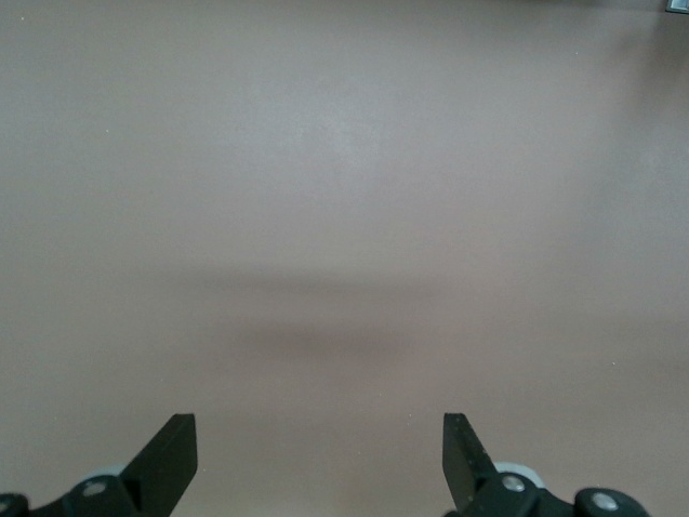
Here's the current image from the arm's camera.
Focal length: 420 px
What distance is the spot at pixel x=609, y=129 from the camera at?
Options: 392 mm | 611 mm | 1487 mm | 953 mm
611 mm
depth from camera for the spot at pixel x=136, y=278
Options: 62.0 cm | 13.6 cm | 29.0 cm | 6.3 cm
62.0 cm
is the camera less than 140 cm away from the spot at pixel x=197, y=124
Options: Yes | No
Yes
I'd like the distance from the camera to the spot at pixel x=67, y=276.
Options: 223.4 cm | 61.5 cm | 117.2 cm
61.5 cm
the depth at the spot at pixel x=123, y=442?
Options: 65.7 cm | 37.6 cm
65.7 cm
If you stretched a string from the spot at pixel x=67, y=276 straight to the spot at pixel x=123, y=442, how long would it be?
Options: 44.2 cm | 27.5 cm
27.5 cm
